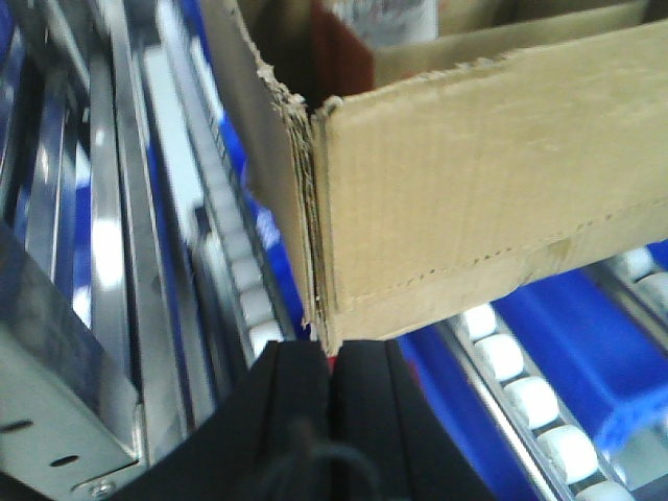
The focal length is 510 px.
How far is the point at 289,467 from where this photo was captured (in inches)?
2.79

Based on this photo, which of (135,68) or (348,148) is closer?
(348,148)

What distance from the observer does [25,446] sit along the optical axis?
0.22 m

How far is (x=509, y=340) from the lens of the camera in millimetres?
347

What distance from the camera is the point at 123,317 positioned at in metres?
0.37

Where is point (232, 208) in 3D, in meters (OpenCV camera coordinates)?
(-0.084, -0.017, 0.481)

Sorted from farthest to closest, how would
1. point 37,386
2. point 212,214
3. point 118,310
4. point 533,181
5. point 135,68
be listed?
point 135,68 > point 212,214 > point 118,310 > point 533,181 > point 37,386

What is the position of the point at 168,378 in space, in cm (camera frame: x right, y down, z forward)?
(-9.7, 9.6, 32.8)

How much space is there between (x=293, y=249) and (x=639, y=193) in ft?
0.64

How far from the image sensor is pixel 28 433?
0.21 meters

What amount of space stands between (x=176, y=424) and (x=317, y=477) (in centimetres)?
26.3

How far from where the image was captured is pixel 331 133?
21.7cm

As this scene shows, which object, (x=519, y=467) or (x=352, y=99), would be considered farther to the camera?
(x=519, y=467)

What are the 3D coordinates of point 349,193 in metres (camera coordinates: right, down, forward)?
(0.013, -0.016, 0.243)

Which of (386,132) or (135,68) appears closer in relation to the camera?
(386,132)

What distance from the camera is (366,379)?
0.302 ft

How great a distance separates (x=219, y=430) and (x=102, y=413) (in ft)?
0.63

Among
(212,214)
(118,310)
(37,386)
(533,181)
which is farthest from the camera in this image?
(212,214)

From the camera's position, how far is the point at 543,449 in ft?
1.02

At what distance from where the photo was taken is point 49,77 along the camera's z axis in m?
0.66

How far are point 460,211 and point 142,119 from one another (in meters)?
0.44

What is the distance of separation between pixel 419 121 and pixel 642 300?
27.7 cm

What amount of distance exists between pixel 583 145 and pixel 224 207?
31.0 centimetres
